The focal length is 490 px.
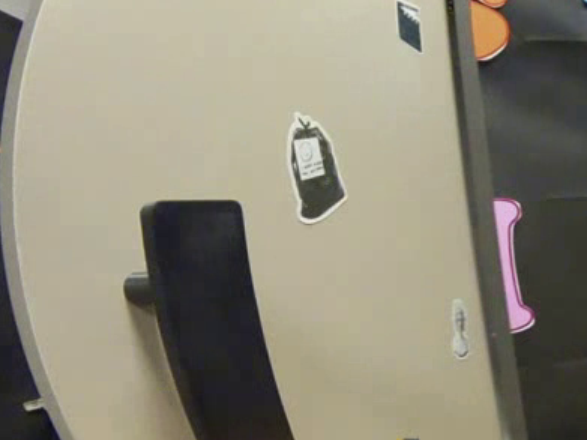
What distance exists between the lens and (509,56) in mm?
262

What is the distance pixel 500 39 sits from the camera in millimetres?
263

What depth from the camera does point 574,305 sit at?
24.5 centimetres

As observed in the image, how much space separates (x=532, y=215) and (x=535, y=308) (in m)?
0.065

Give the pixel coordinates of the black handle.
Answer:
[209, 334]

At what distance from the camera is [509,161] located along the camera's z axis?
26.0 centimetres

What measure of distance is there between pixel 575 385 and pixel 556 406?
2.1 cm

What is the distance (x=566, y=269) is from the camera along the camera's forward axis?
0.247 m

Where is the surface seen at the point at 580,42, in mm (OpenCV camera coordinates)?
(170, -133, 247)

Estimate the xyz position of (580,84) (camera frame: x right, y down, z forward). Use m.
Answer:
(0.168, -0.098, 0.246)

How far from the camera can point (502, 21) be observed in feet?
0.865

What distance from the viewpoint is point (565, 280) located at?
9.73 inches

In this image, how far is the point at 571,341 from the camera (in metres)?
0.245
